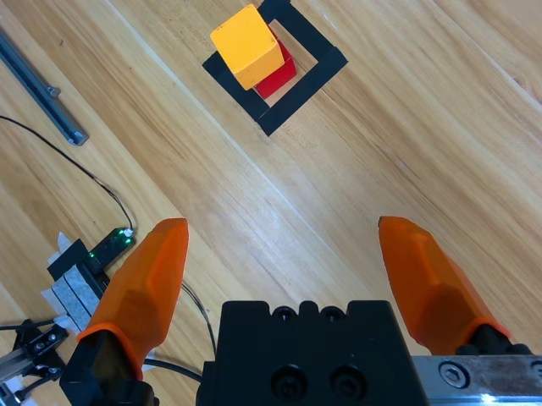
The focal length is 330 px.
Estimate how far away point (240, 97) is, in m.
0.33
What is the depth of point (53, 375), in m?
0.36
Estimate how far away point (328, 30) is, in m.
0.31
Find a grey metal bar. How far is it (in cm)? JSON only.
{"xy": [46, 95], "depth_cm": 35.4}
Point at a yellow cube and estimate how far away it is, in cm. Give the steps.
Pixel: (247, 46)
Opposite edges: (225, 63), (271, 32)
Span in pixels = √((271 − 225)² + (63 − 32)²) = 55 px
Real span ≈ 4.0 cm
Distance = focal length × real span / span in pixels = 330 × 4.0 / 55 = 24.0 cm
